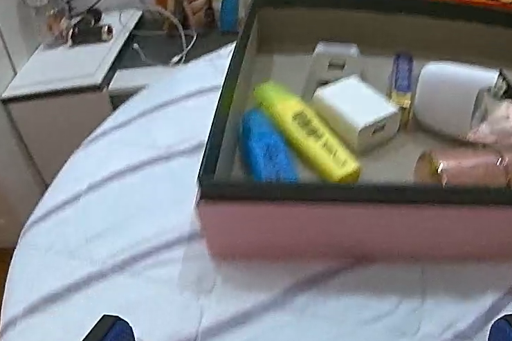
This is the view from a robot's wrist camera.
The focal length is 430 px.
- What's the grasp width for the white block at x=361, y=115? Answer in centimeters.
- About 5.7 cm.
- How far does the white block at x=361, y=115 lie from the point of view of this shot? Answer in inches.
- About 10.9 in.
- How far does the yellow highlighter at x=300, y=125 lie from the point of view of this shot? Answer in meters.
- About 0.280 m.
